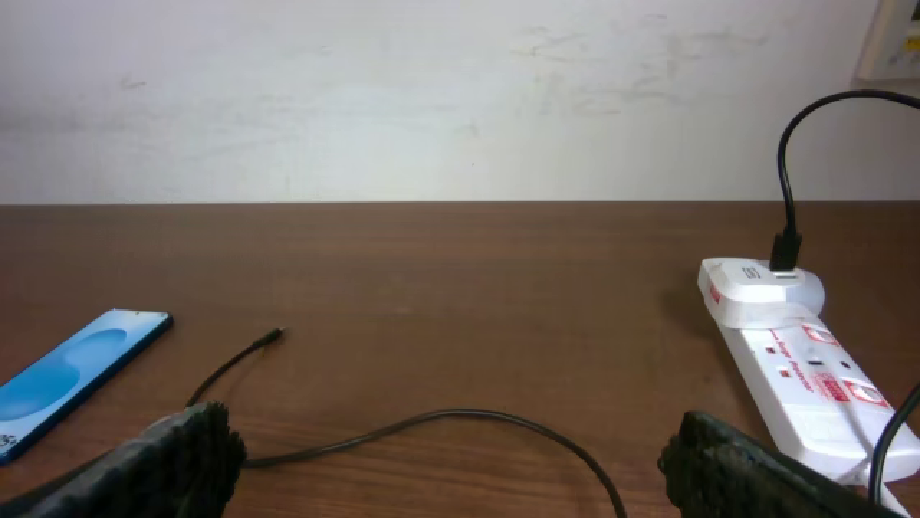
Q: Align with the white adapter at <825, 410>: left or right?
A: right
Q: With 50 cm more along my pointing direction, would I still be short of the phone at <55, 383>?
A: No
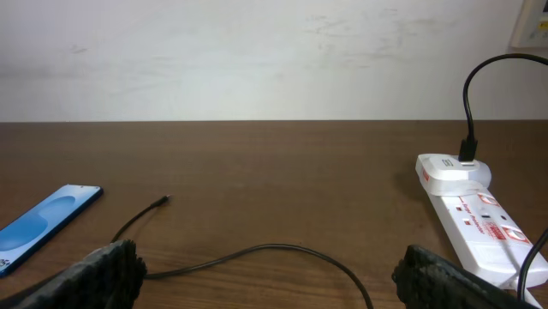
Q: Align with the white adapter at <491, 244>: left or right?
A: right
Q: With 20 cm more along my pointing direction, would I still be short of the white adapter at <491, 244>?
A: No
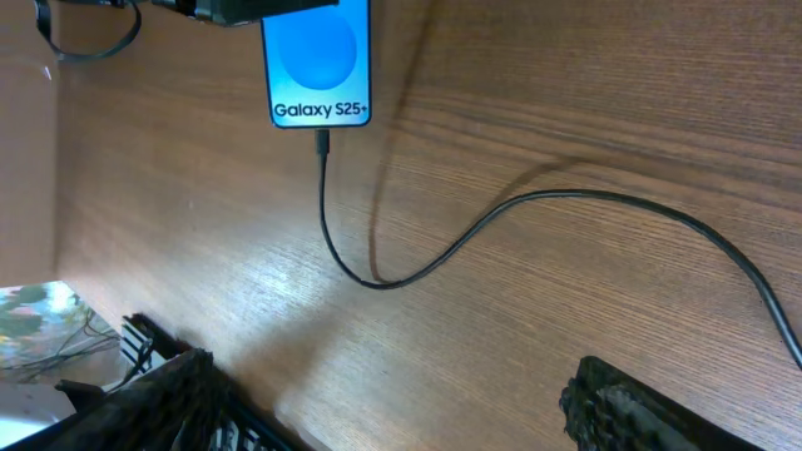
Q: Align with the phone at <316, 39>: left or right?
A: left
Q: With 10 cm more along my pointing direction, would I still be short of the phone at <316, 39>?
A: Yes
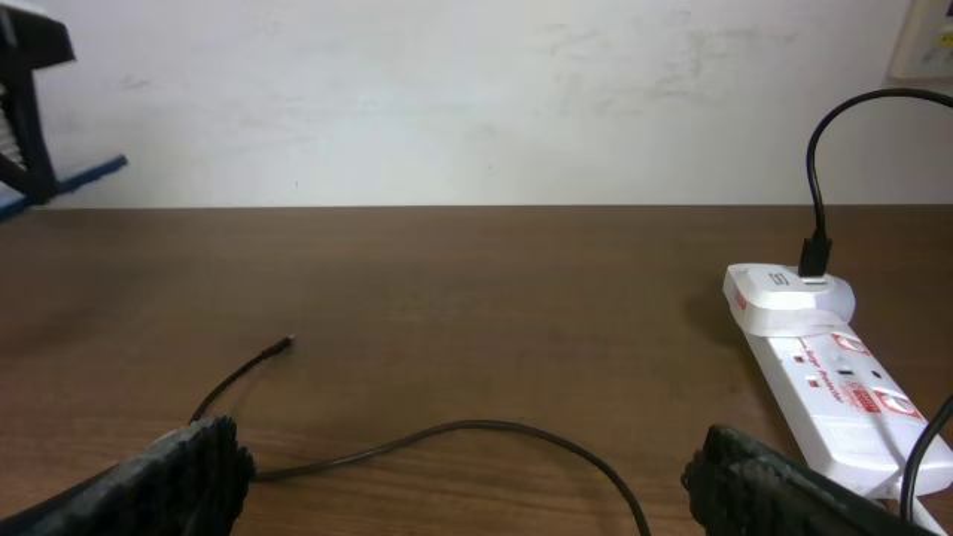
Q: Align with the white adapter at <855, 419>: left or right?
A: right
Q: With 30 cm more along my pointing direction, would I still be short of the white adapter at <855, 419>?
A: No
